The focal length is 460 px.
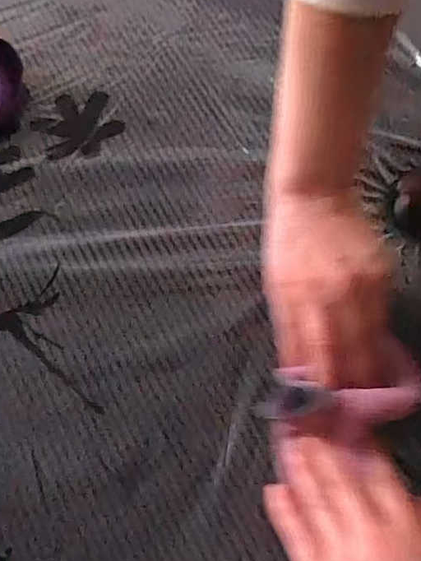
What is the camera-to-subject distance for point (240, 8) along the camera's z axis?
49.7cm

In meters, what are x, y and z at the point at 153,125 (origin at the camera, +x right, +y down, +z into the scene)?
(-0.054, -0.134, 0.430)

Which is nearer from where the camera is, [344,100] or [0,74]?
[344,100]

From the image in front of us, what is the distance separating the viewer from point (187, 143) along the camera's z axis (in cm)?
42.6

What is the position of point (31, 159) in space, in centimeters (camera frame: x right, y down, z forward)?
(-15.6, -10.2, 40.0)

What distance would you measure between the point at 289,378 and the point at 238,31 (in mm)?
343

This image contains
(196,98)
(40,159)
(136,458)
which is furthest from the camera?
(196,98)

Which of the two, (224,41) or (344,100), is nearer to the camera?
(344,100)

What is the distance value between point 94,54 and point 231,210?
0.203 meters

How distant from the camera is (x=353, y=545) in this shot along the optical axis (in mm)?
265

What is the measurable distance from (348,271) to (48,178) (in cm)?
25.3

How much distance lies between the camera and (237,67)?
47.4 centimetres

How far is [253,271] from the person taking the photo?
0.377m

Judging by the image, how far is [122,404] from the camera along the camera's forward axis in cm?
32.3

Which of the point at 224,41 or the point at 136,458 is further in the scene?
the point at 224,41

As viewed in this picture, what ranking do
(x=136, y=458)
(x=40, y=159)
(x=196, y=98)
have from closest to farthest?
(x=136, y=458), (x=40, y=159), (x=196, y=98)

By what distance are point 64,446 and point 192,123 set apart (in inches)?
11.81

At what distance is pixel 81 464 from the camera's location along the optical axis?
30.2 cm

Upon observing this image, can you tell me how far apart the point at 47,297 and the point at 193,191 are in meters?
0.152

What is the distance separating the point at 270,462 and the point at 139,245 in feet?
0.637

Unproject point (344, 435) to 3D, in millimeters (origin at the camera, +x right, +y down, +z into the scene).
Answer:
(86, 103, 302)

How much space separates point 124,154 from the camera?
0.413 meters

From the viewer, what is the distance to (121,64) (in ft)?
1.488
